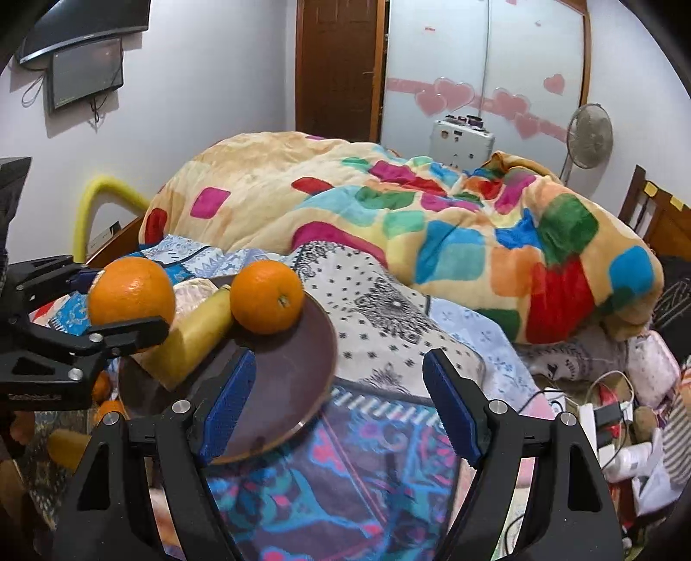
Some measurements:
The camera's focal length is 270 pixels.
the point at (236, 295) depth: 20.5 centimetres.
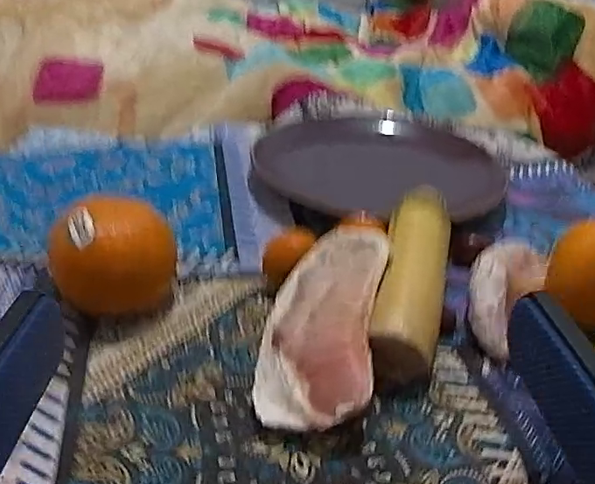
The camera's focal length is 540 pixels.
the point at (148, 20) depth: 88.9 centimetres.
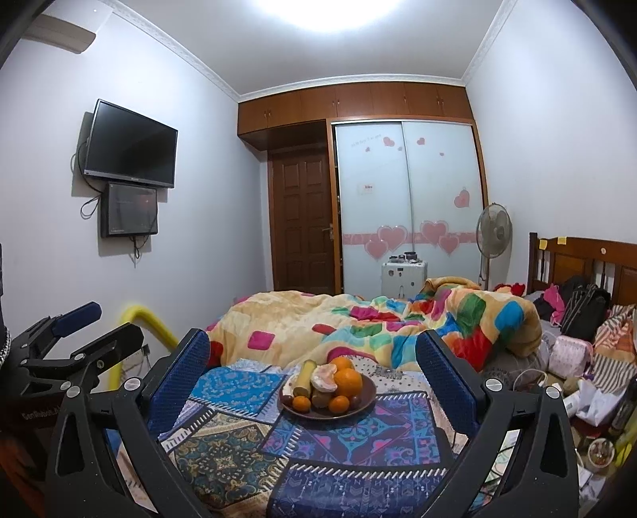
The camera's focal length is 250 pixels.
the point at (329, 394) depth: 40.1 centimetres.
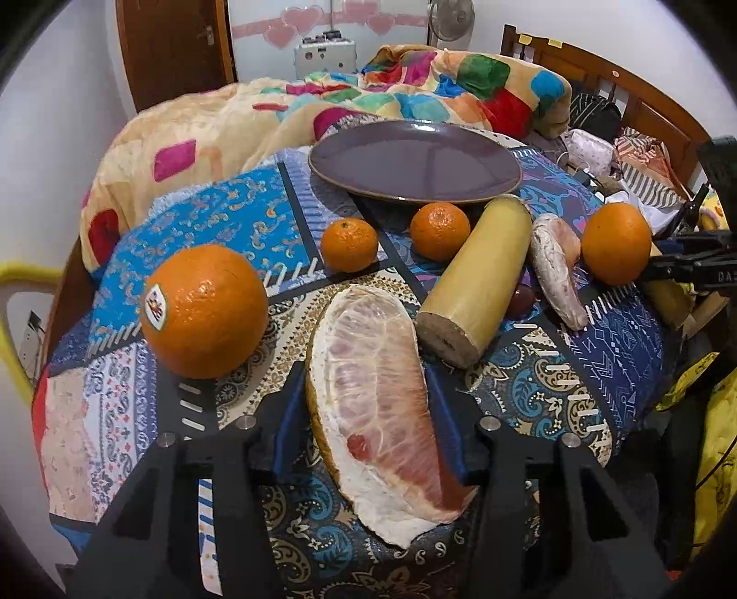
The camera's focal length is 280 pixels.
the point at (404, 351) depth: 11.5 centimetres.
